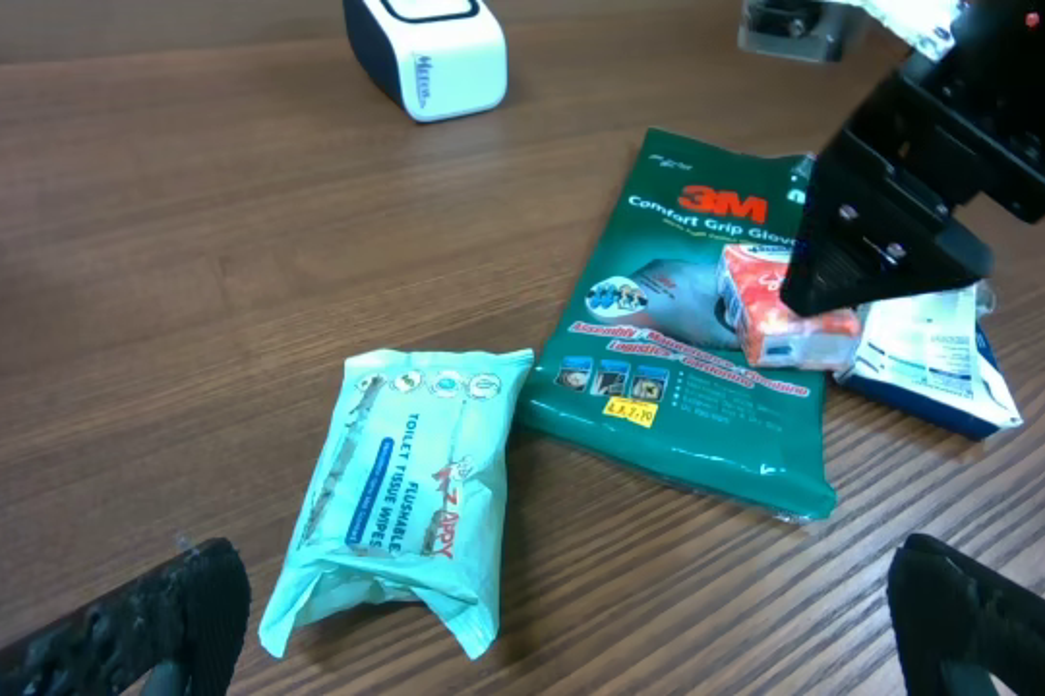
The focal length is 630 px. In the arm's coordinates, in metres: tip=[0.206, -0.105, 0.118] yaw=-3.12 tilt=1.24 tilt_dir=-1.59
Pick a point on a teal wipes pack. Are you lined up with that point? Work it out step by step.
Teal wipes pack: pixel (407, 492)
Where the gripper would land if lowered vertically: below the picture
Error right in the picture: about -0.043 m
Error up in the picture: about 0.072 m
Picture right, in the arm's axes = (cos(yaw), sin(yaw)) = (cos(-3.12), sin(-3.12)) = (-1.000, -0.022)
Picture up, in the arm's axes = (-sin(yaw), cos(yaw)) = (0.022, -1.000)
Move = error right * picture right + error up * picture up = -0.043 * (-1.000, -0.022) + 0.072 * (0.022, -1.000) = (0.045, -0.071) m
New position = tip + move = (0.206, -0.105) + (0.045, -0.071) = (0.251, -0.176) m
Length of the move = sqrt(0.045^2 + (-0.071)^2) = 0.084 m
Lined up (within 0.02 m)? 0.084 >= 0.02, so no
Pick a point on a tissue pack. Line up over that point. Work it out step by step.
Tissue pack: pixel (786, 318)
Where the gripper would land if lowered vertically: below the picture
Error right in the picture: about 0.111 m
Error up in the picture: about 0.171 m
Picture right, in the arm's axes = (cos(yaw), sin(yaw)) = (cos(-3.12), sin(-3.12)) = (-1.000, -0.022)
Picture up, in the arm's axes = (-sin(yaw), cos(yaw)) = (0.022, -1.000)
Move = error right * picture right + error up * picture up = 0.111 * (-1.000, -0.022) + 0.171 * (0.022, -1.000) = (-0.107, -0.173) m
New position = tip + move = (0.206, -0.105) + (-0.107, -0.173) = (0.099, -0.278) m
Length of the move = sqrt((-0.107)^2 + (-0.173)^2) = 0.203 m
Already lined up (within 0.02 m)? 0.203 >= 0.02, so no
